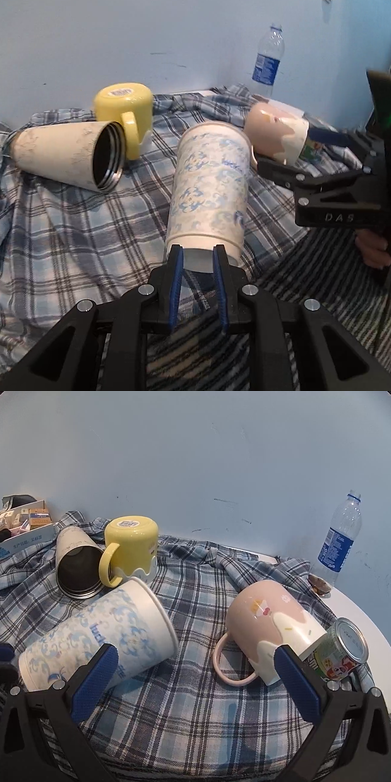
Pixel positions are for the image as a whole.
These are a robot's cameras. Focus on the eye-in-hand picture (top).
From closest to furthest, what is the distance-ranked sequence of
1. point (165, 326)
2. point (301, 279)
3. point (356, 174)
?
point (165, 326) → point (356, 174) → point (301, 279)

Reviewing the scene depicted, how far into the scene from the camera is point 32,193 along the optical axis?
0.698 ft

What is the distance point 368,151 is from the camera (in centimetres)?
14.4

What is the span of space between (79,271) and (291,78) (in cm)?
92.2

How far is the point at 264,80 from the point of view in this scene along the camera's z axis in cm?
43.9

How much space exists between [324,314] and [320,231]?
0.173m

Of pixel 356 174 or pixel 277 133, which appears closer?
pixel 356 174

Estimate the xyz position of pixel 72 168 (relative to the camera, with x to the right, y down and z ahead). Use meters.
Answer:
(-0.129, -0.029, 0.184)

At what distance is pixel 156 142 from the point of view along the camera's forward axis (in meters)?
0.316

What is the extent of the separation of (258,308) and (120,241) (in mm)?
162

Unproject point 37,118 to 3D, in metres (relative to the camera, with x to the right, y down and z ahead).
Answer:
(-0.294, -0.142, 0.274)

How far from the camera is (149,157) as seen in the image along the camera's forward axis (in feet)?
0.931

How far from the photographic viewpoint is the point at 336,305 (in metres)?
0.135

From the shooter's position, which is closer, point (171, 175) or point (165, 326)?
point (165, 326)

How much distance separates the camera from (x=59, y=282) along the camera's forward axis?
15.0cm

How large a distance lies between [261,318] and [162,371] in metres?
0.077

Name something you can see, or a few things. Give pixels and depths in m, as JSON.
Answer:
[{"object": "striped cloth", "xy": [324, 266], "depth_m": 0.166}]

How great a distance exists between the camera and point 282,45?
0.371m
